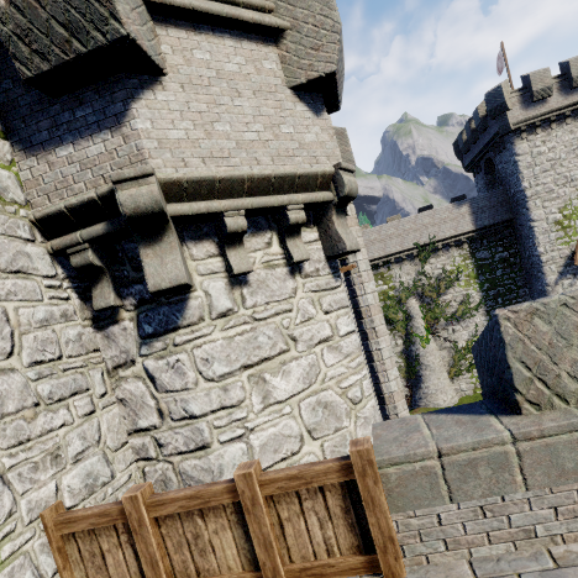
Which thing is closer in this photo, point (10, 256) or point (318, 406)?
point (10, 256)

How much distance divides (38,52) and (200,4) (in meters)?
2.14

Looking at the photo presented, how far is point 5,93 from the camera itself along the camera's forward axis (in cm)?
520

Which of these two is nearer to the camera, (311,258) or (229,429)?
(229,429)

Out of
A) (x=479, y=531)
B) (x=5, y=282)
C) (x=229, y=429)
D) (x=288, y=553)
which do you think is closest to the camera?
(x=479, y=531)

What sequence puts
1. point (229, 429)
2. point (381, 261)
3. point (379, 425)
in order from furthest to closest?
point (381, 261), point (229, 429), point (379, 425)

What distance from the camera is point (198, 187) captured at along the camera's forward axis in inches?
208

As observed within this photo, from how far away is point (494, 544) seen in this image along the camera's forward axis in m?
3.20

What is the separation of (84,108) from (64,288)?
7.31 ft

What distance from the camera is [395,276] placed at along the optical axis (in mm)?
34313

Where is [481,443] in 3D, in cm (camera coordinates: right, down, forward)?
(164, 133, 322)

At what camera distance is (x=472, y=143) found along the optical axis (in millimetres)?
35500

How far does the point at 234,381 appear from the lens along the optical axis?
548cm

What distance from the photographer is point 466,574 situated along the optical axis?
3070 millimetres

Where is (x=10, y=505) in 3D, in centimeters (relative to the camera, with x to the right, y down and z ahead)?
(-265, 208, 363)

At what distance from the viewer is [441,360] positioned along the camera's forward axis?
109 feet

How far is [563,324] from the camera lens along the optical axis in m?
3.36

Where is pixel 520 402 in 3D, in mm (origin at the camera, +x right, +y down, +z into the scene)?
(2081, 1024, 3418)

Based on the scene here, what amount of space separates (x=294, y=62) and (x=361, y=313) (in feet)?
15.4

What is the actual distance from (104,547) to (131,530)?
0.51m

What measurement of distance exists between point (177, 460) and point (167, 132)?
4316mm

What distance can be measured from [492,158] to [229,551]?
37198 millimetres

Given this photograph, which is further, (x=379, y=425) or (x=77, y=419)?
(x=77, y=419)
